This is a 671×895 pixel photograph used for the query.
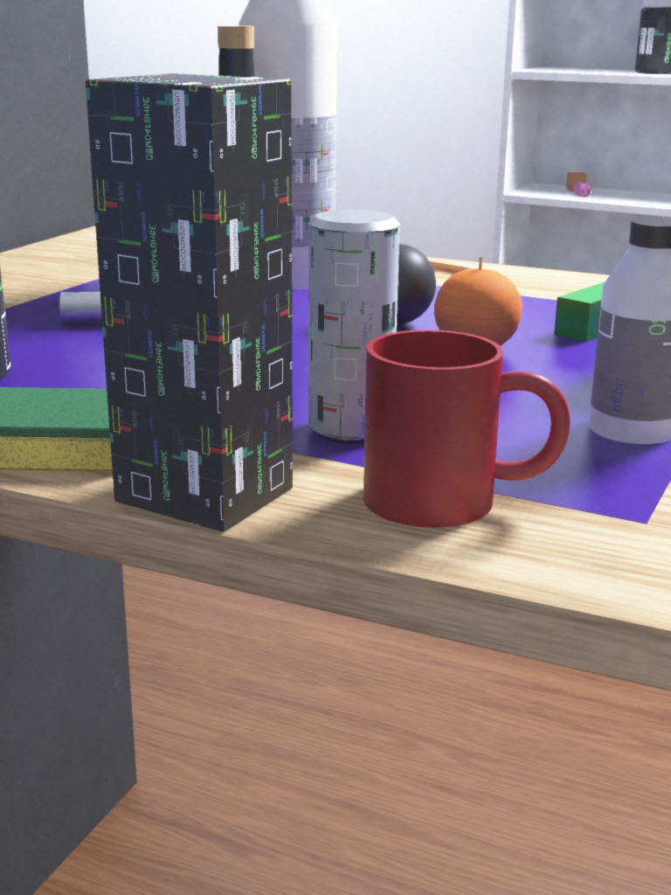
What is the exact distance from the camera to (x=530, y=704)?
185.4 cm

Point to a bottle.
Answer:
(635, 341)

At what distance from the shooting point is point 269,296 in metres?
0.553

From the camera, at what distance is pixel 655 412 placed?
2.208ft

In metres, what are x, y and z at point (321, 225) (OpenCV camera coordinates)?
(-0.008, -0.127, 0.632)

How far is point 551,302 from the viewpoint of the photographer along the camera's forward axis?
39.47 inches

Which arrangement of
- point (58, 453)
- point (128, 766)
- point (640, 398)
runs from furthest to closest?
point (128, 766)
point (640, 398)
point (58, 453)

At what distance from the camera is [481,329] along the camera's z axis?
82.7 centimetres

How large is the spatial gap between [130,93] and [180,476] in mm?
186

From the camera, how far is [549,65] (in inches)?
90.89

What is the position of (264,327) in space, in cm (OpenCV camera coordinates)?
(-3.6, -6.0, 55.5)

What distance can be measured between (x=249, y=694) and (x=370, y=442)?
1372 mm

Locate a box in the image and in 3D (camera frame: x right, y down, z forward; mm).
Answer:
(196, 289), at (-65, -74, 520)

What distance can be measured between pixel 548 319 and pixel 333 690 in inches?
42.77

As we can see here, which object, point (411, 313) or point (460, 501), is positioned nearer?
point (460, 501)

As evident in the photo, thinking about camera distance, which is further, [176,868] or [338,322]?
[176,868]

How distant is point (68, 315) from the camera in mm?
902

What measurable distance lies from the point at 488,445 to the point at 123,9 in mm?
3065

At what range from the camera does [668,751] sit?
5.709 feet
